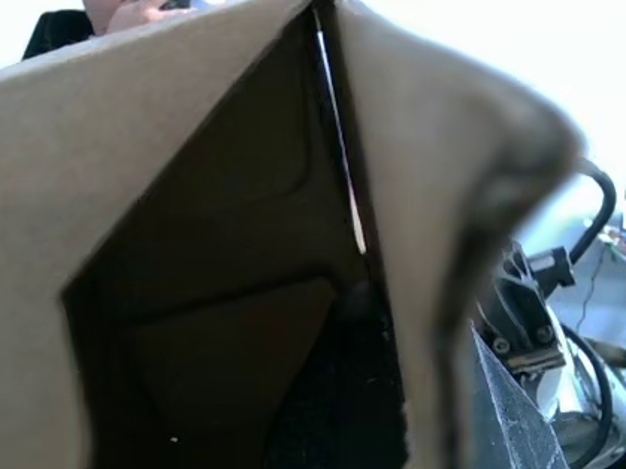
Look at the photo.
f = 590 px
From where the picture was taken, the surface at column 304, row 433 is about 66mm away.
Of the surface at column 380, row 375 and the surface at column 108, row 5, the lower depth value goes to the surface at column 380, row 375.
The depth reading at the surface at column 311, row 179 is 103mm.
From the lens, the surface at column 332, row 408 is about 67mm away.
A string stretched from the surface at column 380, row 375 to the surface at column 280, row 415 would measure 13mm.
